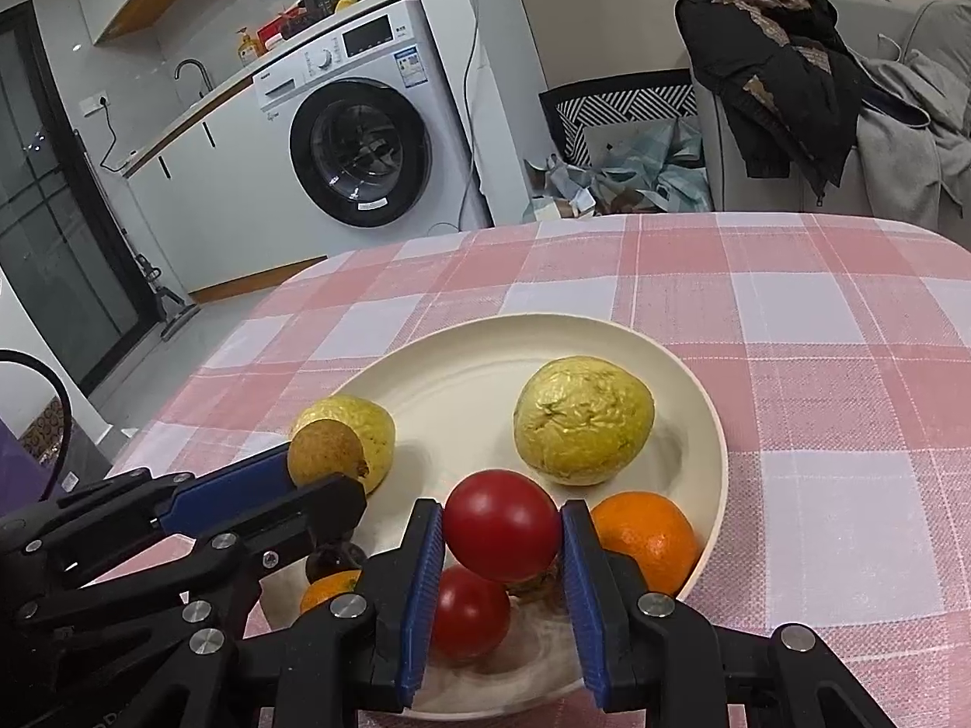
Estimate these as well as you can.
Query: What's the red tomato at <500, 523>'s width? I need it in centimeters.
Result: roughly 3.0 cm
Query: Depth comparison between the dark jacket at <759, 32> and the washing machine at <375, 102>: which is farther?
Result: The more distant is the washing machine.
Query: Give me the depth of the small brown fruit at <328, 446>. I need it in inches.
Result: About 5.9 in from the camera.
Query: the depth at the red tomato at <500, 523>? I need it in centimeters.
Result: Approximately 11.0 cm.
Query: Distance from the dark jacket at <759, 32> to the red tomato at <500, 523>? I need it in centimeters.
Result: Roughly 97.5 cm.
